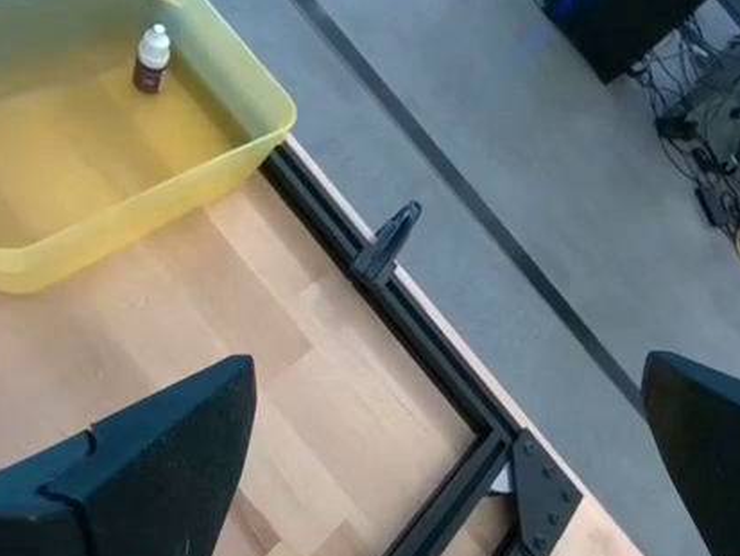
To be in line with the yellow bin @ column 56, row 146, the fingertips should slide 21 centimetres to the left.
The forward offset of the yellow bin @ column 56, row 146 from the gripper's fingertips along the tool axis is 24 centimetres.
